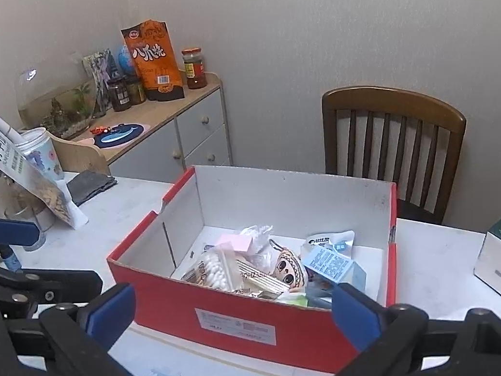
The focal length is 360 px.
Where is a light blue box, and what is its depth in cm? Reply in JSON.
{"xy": [330, 265], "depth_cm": 38.8}
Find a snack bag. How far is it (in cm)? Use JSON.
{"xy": [147, 40], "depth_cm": 100.1}
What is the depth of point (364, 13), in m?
0.897
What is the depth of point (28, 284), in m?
0.149
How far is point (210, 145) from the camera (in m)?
1.206
